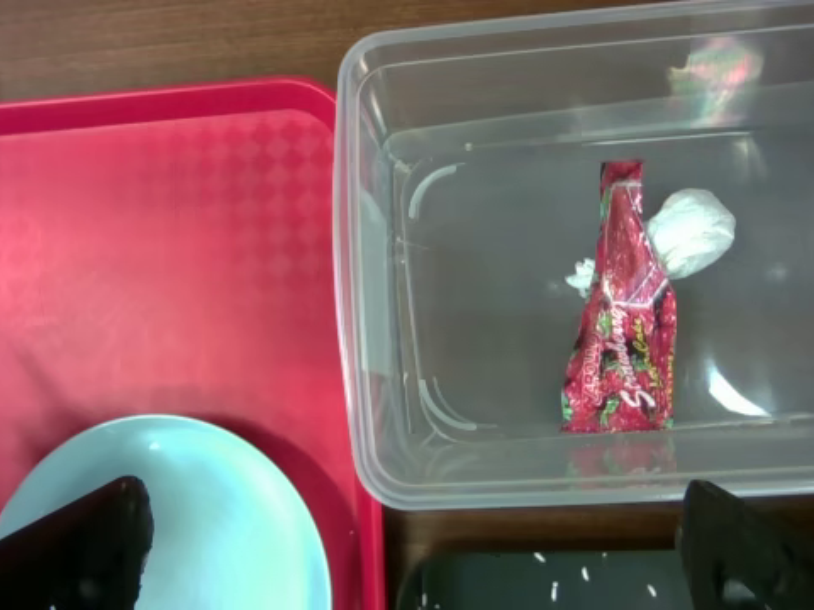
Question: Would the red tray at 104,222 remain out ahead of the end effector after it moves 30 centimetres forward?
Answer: no

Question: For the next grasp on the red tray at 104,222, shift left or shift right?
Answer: Relative to the gripper, the red tray at 104,222 is on the left.

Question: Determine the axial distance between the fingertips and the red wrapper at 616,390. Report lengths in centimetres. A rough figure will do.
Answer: The approach depth from the fingertips to the red wrapper at 616,390 is about 16 centimetres.

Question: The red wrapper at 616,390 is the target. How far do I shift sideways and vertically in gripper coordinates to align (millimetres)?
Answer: The in-plane displacement from the gripper axis to the red wrapper at 616,390 amounts to 99 millimetres to the right and 81 millimetres down.

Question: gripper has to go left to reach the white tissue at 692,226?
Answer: no

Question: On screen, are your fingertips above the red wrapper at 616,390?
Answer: No.

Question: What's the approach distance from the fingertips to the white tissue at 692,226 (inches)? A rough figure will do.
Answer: The forward offset of the white tissue at 692,226 from the gripper's fingertips along the gripper's pointing direction is 7 inches.

